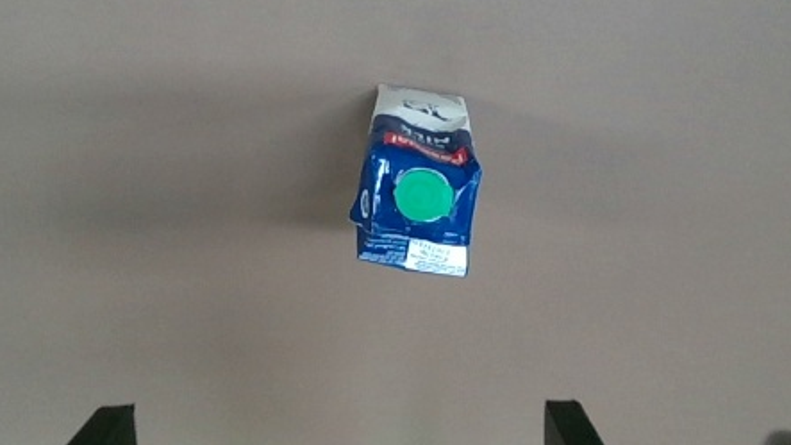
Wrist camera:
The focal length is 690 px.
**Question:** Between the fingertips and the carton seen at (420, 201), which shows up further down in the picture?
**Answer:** The fingertips.

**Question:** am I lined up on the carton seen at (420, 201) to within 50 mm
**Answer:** Yes.

